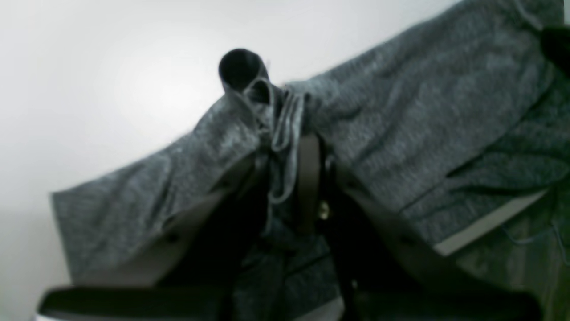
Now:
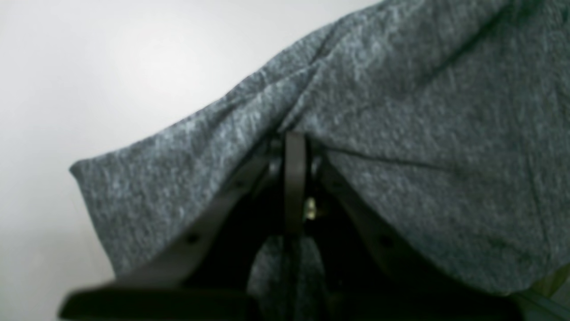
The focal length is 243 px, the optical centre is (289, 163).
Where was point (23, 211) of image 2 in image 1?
[35, 208]
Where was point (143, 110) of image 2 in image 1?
[119, 147]
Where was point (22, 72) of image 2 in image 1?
[50, 119]
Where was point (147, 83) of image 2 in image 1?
[124, 130]
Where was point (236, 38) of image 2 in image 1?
[182, 105]
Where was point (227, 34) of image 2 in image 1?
[177, 103]
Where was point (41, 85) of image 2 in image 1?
[60, 128]
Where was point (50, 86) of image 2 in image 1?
[66, 129]
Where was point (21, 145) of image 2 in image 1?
[41, 164]
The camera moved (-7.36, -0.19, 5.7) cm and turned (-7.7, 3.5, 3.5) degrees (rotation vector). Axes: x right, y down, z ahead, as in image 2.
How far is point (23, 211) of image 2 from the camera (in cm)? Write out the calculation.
Same point in image 1: (35, 208)
Lens distortion: too large to triangulate
Depth ≈ 12.8 cm
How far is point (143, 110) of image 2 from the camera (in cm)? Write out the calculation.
Same point in image 1: (119, 147)
Lens distortion: small
Without the rotation = (119, 147) rotated by (7.7, -3.5, -3.5) degrees = (91, 124)
Shift in x = 91 - 143 = -52 px
Pixels from centre = 91 - 289 = -198 px
Depth = (focal length · move right - pixels from centre · move ahead) / shift = (243 · (-7.36) - (-198) · 5.7) / (-52) = (-1788.48 - (-1128.6)) / (-52) = -659.88 / (-52) = 12.7 cm
